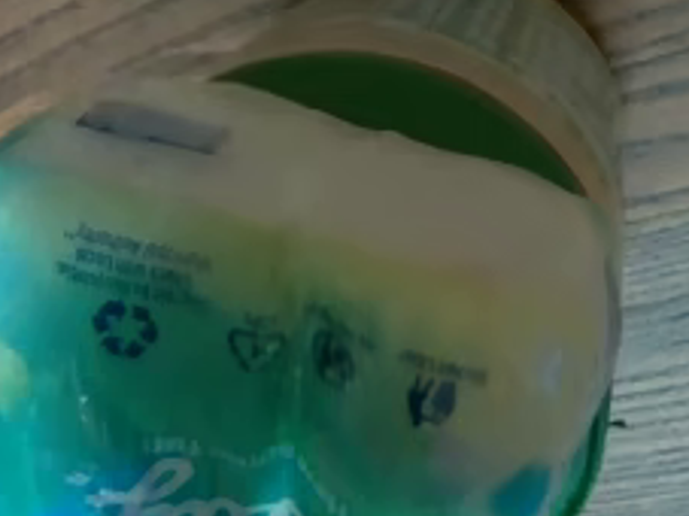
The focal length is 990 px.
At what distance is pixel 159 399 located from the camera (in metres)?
0.08

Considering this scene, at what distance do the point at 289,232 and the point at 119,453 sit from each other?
0.076 feet

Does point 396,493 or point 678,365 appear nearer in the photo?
point 396,493

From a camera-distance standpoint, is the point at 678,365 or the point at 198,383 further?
the point at 678,365

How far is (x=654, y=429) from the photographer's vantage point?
7.81 inches

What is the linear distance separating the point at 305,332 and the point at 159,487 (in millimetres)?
19

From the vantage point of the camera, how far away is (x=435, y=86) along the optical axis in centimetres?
10.9

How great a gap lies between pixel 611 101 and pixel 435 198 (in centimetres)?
8.8

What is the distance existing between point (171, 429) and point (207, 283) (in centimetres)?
1.3

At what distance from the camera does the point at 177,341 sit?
0.08 meters

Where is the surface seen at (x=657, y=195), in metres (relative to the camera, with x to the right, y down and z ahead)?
(0.057, -0.011, 0.174)

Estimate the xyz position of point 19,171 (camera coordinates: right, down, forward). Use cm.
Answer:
(-2.5, -0.7, 7.9)

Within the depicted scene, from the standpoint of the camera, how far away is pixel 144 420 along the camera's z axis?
8.2 centimetres

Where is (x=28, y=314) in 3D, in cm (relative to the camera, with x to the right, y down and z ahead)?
(-2.5, 0.4, 8.1)

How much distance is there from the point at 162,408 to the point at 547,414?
0.03 m

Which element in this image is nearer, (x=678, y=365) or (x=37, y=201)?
(x=37, y=201)

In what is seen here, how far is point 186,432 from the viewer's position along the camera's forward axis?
0.271ft

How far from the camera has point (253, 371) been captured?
81 mm

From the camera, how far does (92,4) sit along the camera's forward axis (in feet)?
0.61

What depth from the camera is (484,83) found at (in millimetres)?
113

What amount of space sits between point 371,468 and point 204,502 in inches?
0.63
